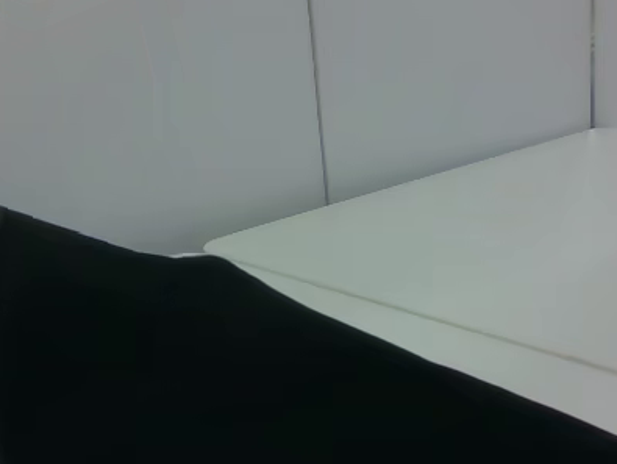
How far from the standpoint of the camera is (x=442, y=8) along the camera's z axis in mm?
1053

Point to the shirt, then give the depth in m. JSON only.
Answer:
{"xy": [325, 461], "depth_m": 0.445}

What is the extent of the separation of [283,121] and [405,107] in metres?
0.156

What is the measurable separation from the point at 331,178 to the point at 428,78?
16.0 centimetres

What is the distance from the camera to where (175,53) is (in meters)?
0.894

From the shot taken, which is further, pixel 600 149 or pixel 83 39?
pixel 600 149

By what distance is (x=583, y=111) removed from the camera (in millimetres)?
1199

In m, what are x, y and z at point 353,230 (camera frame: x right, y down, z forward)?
(0.042, -0.001, 0.880)

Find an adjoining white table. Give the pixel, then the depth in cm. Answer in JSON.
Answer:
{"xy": [544, 260], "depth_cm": 72.8}

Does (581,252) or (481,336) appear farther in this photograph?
(581,252)

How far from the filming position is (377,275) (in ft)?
2.403

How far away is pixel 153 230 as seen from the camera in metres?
0.916

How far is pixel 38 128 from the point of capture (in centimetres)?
83.6

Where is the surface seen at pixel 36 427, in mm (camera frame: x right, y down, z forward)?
(-150, 108, 512)

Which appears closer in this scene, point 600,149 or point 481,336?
point 481,336

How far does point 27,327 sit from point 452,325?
0.279 m

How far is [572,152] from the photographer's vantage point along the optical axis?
1.119 m

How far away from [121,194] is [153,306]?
0.278 m

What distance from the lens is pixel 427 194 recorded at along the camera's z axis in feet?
3.260
